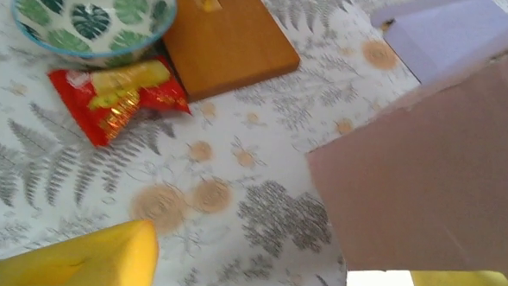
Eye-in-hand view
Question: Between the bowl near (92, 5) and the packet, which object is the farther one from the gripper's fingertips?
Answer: bowl

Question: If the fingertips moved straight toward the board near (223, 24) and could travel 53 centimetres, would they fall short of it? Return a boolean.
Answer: False

